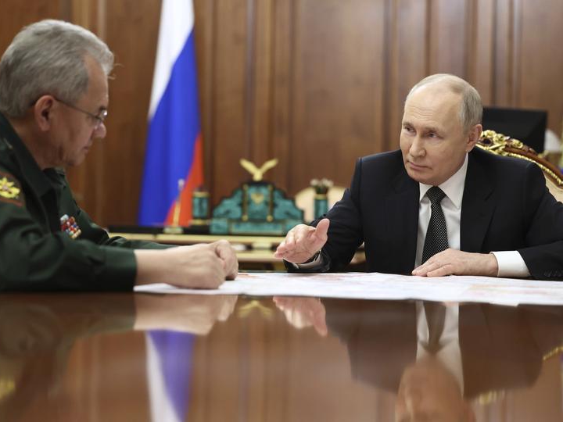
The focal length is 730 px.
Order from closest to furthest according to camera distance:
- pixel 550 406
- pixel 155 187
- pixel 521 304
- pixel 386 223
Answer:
1. pixel 550 406
2. pixel 521 304
3. pixel 386 223
4. pixel 155 187

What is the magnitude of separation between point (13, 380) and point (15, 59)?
1108 mm

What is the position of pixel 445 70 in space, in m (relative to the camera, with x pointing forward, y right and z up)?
(6.78, 1.52, 1.30)

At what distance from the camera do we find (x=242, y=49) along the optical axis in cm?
694

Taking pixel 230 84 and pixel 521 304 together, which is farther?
pixel 230 84

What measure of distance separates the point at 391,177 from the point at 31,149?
132 centimetres

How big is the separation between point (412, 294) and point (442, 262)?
0.56m

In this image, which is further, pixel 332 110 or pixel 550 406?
pixel 332 110

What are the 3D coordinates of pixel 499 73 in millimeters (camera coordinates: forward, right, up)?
(6660, 1981, 1256)

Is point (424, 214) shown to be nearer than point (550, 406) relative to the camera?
No

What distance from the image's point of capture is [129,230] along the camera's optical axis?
17.2 feet

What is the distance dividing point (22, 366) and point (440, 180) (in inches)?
76.5

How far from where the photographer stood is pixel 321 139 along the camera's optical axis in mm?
7001

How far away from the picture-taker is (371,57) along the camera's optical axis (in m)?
6.90

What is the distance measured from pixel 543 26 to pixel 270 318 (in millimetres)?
6112

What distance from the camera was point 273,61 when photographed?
698 centimetres

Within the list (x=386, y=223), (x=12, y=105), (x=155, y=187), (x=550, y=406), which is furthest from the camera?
(x=155, y=187)

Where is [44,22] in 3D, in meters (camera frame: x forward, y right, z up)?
(1.71, -0.56, 0.44)

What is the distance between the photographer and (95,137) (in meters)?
1.87

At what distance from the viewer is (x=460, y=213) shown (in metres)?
2.50

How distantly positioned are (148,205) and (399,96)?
8.32 feet

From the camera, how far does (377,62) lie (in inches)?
272

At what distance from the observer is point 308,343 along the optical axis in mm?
971
